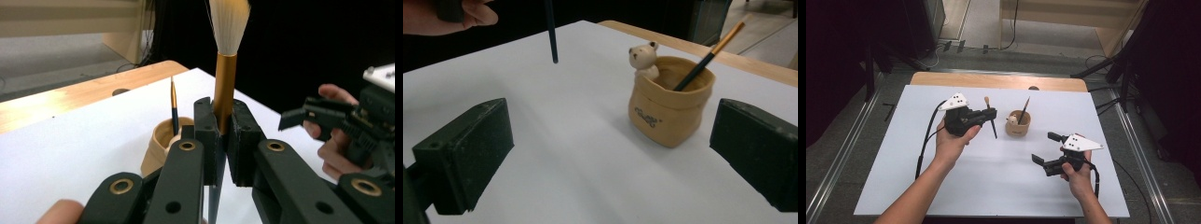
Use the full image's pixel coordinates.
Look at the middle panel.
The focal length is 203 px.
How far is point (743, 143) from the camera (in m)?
0.07
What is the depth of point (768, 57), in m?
1.74
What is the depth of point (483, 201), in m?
0.20
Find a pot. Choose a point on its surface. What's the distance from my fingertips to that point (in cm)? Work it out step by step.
Where the fingertips would meet: at (615, 123), depth ≈ 11.2 cm
Pot: at (668, 105), depth ≈ 19.1 cm
Ahead = object depth − fingertip depth = 19.1 − 11.2 = 7.9 cm
Right of the fingertips ≈ 5.6 cm
Down from the fingertips ≈ -1.2 cm
Straight-line distance = √(ahead² + right² + down²) = √(7.9² + 5.6² + (-1.2)²) = 9.8 cm
